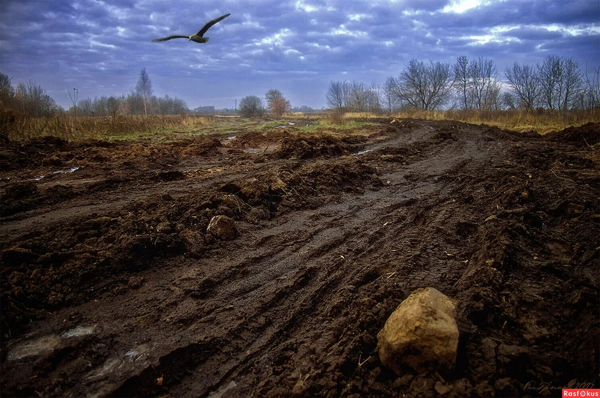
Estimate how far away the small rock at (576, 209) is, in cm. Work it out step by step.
Opposite edges: (566, 209), (584, 209)
Physical span ≈ 23.9 cm
Span in the image = 584 - 566 = 18 px
Focal length ≈ 310 px
Distance from the camera = focal length · physical span / span in the image = 310 · 23.9 / 18 = 411.6 cm
